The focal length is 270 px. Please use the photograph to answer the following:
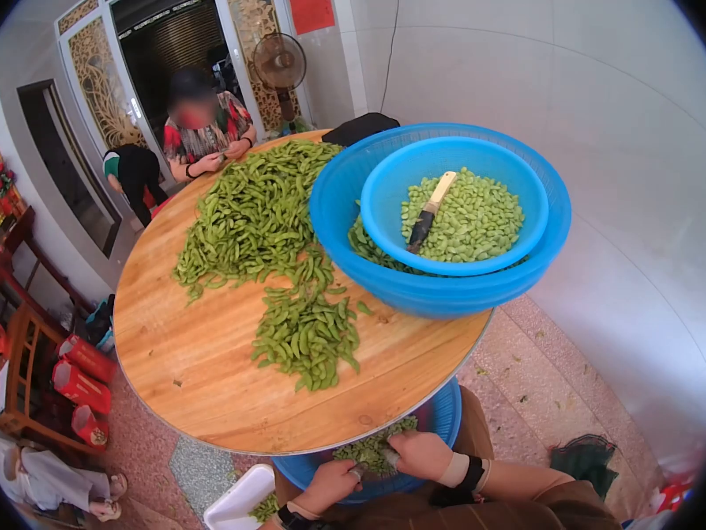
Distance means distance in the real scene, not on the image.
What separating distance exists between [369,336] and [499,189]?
342mm

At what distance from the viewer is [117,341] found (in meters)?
0.49

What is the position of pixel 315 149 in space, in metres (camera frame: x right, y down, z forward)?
(-0.091, -0.283, 0.624)

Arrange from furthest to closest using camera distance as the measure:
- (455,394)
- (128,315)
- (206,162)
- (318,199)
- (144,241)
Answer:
(206,162)
(144,241)
(128,315)
(455,394)
(318,199)

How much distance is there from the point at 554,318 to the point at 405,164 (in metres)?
1.30

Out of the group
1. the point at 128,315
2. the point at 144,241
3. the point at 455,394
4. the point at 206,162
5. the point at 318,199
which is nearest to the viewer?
the point at 318,199

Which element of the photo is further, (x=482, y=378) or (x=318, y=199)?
(x=482, y=378)

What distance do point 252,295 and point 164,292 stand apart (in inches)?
11.26

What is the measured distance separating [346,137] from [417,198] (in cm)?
59.5

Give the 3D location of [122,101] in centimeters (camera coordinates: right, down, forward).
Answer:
(-229.5, -161.8, 157.7)

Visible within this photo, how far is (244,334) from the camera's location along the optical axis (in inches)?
18.94

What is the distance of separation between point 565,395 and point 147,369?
1.60m

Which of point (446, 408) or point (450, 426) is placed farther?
point (446, 408)

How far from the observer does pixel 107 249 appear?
177.1 cm

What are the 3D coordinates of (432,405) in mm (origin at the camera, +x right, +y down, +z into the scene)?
(189, 332, 562)

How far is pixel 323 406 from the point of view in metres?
0.38

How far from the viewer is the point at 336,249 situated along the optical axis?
357mm

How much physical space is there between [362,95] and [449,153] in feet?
5.32

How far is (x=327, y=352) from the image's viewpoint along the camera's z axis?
42.7 cm

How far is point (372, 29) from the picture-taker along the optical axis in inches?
55.47

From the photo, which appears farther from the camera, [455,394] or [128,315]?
[128,315]

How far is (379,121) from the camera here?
94.4 centimetres

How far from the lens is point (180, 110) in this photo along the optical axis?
34.92 inches
